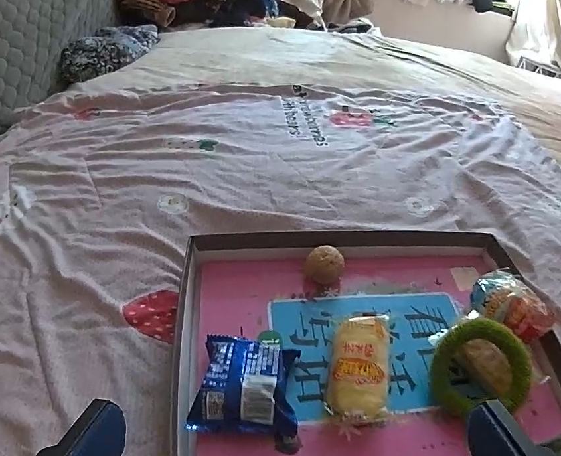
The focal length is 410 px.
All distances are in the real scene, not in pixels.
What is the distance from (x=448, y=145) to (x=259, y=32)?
0.99m

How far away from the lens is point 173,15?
1.45 m

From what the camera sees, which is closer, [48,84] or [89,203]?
[89,203]

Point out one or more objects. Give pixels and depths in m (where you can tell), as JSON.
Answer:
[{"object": "red-orange wrapped snack", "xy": [512, 303], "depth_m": 0.290}, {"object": "blue snack packet", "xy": [243, 385], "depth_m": 0.253}, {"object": "green fuzzy ring", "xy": [480, 368]}, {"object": "yellow wrapped cake", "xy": [360, 368], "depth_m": 0.265}, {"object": "shallow tray", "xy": [182, 333], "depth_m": 0.289}, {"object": "walnut", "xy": [324, 265], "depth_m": 0.354}]

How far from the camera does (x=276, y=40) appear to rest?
124.5 centimetres

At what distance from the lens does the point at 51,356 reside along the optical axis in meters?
0.29

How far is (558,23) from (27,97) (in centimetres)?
291.0

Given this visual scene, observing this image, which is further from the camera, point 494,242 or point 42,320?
point 494,242

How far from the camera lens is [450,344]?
27.6 centimetres

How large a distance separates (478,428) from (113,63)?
1139mm

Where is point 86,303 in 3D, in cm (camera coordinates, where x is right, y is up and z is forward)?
(-17.5, -6.3, 33.6)

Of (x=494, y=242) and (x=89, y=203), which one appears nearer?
(x=494, y=242)

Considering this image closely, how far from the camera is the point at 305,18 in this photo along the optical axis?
1934 millimetres

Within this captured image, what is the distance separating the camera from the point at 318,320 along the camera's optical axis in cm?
33.4

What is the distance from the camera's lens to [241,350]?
28.0cm

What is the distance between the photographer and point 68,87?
968 mm

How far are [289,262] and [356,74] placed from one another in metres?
0.73

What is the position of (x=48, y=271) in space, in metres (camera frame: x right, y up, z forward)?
(-0.233, -0.036, 0.364)
